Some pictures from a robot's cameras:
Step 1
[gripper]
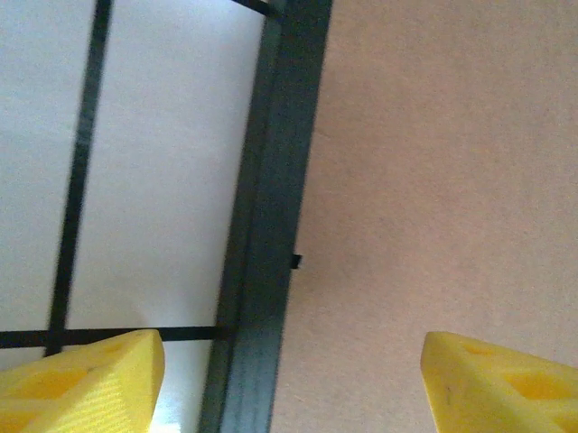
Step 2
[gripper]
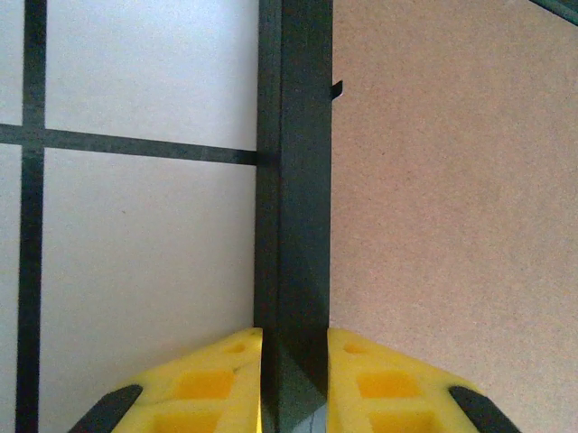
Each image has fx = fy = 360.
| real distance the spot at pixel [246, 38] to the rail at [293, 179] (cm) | 4.2 |
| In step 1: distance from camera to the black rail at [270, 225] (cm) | 10.5 |
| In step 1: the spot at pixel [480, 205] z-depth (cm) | 16.7 |
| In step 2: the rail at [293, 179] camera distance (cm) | 9.1 |
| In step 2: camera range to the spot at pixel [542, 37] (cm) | 16.2 |
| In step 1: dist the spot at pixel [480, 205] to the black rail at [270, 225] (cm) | 11.4 |
